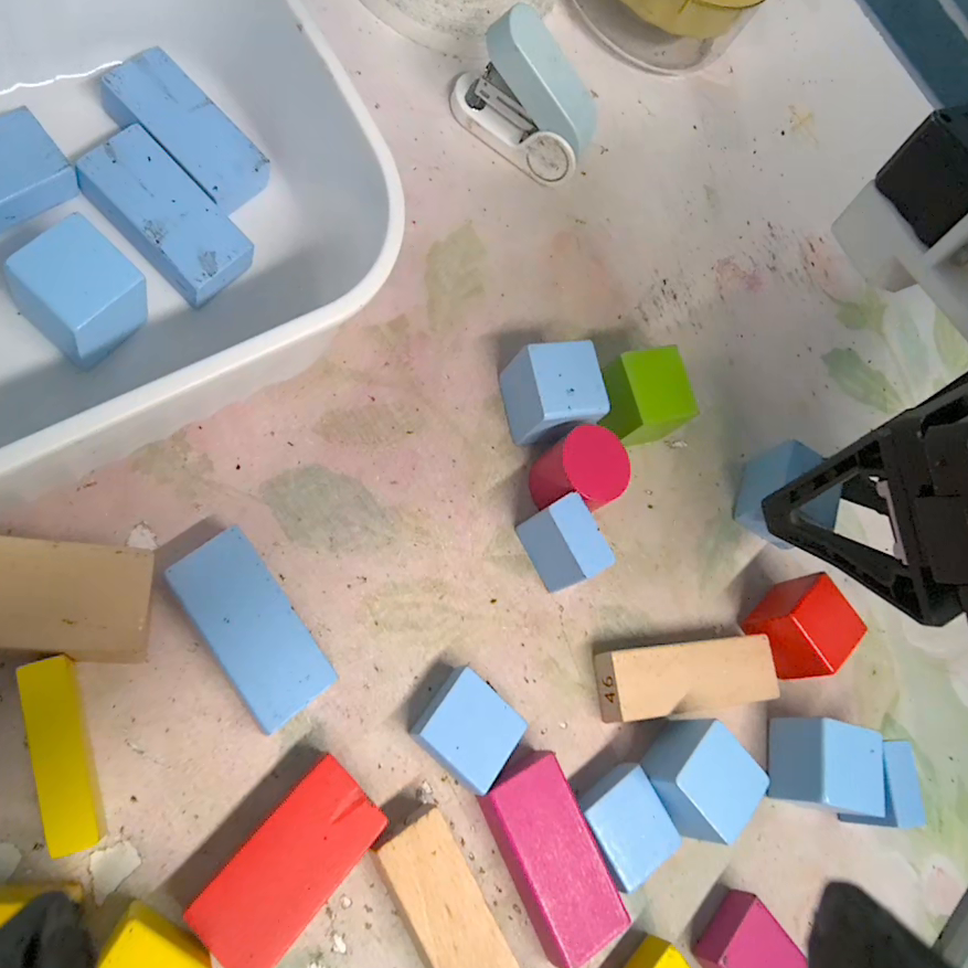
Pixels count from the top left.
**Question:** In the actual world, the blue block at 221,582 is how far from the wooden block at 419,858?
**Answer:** 10.5 centimeters

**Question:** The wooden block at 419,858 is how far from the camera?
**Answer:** 24.0 centimeters

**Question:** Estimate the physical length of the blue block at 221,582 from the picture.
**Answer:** 5.9 centimeters

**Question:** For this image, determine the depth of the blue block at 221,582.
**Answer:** 24.2 centimeters

